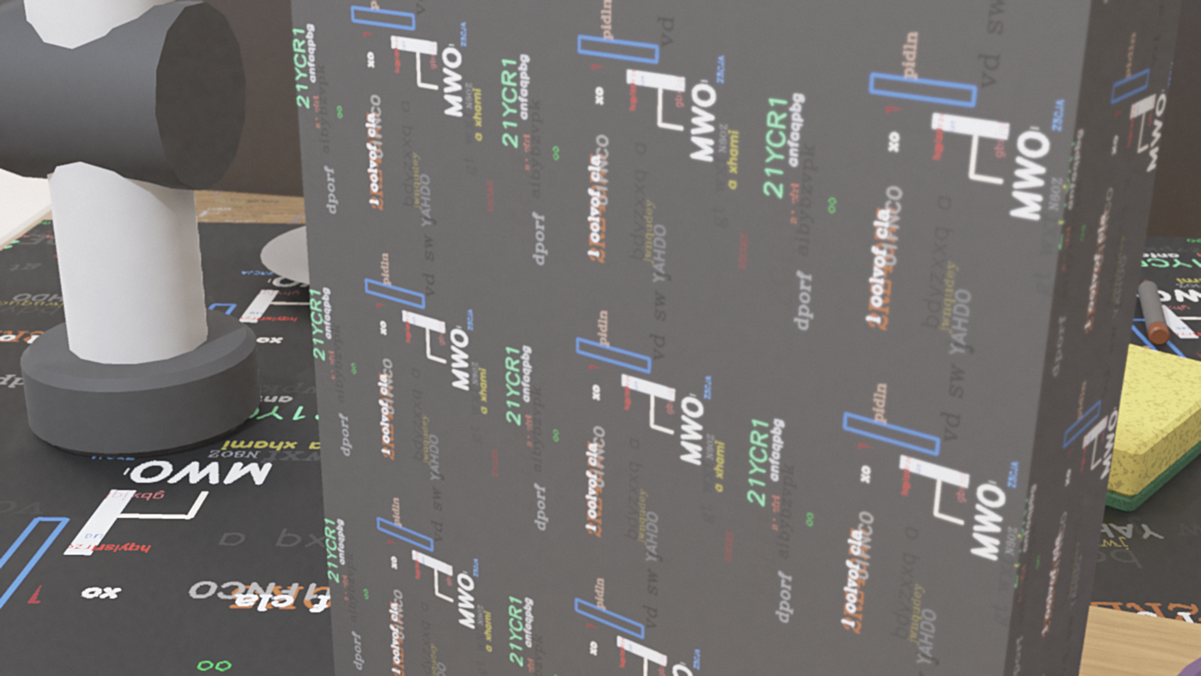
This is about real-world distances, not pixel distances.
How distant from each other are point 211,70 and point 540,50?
312 millimetres

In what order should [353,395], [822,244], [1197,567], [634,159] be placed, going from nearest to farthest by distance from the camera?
[822,244], [634,159], [353,395], [1197,567]

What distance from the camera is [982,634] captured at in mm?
272

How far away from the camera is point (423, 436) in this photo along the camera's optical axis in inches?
13.93

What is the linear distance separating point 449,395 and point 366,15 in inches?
3.59

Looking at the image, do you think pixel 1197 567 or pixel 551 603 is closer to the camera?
pixel 551 603

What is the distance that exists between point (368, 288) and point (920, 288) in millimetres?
147

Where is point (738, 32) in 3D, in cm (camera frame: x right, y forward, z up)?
(2.6, 26.7, 5.8)

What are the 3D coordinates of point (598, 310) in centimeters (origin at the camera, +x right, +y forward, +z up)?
(0.0, 30.8, 0.6)

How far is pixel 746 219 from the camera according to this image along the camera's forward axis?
0.278m

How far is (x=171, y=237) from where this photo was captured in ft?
1.902

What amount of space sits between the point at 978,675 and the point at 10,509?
1.308 feet

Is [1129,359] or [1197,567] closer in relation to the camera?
[1197,567]

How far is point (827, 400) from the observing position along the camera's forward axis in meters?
0.278

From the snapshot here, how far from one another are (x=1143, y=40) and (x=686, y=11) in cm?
8.3

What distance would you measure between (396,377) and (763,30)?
5.42 inches

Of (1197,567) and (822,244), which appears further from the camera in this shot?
(1197,567)

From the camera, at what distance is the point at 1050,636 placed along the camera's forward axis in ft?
0.962

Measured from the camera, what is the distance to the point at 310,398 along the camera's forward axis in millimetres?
643

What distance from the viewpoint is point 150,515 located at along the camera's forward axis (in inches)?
21.16

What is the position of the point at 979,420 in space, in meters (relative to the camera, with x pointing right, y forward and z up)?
(0.069, 0.260, -0.015)

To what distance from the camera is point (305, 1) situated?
1.101ft

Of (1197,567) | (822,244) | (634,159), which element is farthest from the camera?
(1197,567)
